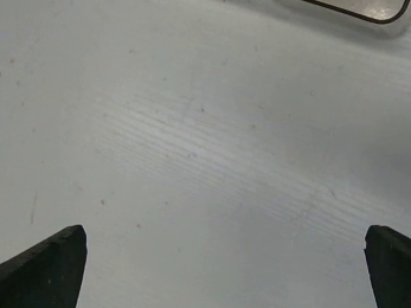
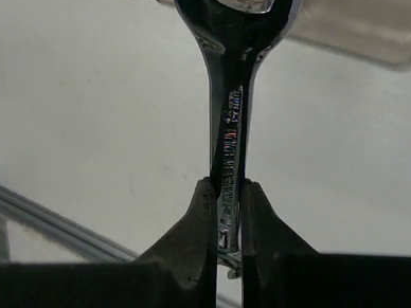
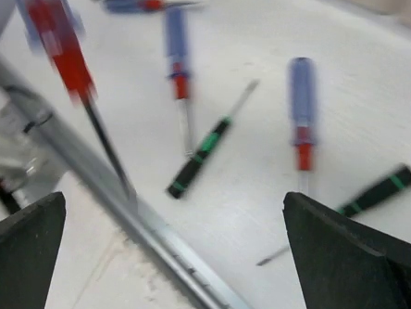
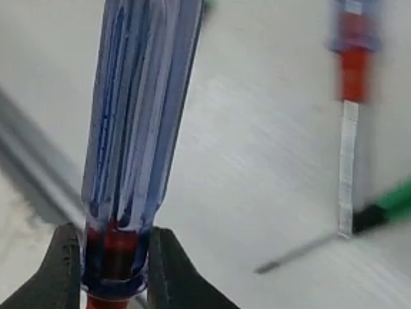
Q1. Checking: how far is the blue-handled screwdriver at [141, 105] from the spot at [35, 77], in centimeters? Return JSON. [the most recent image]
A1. {"estimate_cm": 26.2}

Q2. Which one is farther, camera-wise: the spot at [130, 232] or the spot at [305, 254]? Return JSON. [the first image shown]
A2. {"estimate": "spot at [130, 232]"}

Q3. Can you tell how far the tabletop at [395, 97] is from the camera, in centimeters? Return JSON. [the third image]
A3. {"estimate_cm": 30.6}

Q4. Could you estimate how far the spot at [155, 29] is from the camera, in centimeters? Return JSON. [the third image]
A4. {"estimate_cm": 44.8}

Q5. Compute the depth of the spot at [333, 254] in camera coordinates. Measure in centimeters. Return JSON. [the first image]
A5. {"estimate_cm": 26.3}

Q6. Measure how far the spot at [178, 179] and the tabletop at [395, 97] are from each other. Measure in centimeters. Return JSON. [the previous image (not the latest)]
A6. {"estimate_cm": 20.8}

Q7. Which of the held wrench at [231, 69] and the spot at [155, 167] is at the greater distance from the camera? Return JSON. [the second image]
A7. {"estimate": "spot at [155, 167]"}

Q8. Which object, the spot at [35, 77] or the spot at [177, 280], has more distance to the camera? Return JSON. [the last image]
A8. {"estimate": "spot at [35, 77]"}

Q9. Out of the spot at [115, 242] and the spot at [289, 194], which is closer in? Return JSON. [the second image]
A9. {"estimate": "spot at [289, 194]"}

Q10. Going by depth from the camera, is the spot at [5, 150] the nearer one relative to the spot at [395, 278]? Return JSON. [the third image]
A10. {"estimate": false}

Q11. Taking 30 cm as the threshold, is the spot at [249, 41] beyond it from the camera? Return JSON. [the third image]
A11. {"estimate": true}

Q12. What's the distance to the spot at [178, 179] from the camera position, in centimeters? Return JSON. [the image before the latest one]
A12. {"estimate_cm": 37.4}

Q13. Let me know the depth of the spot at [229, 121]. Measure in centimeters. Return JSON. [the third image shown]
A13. {"estimate_cm": 37.1}

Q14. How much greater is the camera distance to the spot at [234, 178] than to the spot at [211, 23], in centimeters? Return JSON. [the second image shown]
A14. {"estimate_cm": 2.0}

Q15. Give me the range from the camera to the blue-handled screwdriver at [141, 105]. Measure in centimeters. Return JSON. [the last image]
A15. {"estimate_cm": 11.5}

